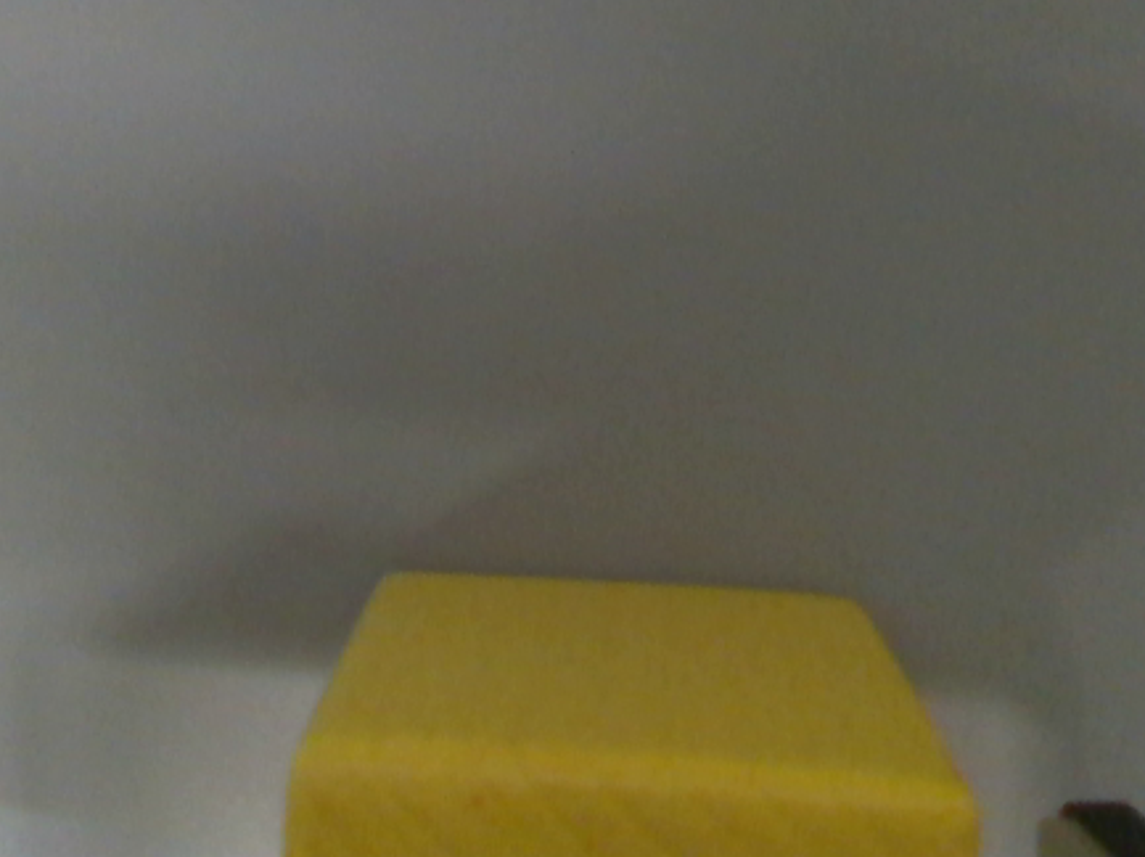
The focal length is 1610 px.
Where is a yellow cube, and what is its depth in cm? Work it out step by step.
Location: (633, 736)
Edge pixels: (308, 734), (937, 734)
Apparent span = 937 - 308 = 629 px
Real span: about 4.2 cm
Distance from the camera = focal length * real span / apparent span = 1610 * 4.2 / 629 = 10.8 cm
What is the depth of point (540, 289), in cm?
13.9
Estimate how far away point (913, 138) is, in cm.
13.6
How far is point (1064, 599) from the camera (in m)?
0.140
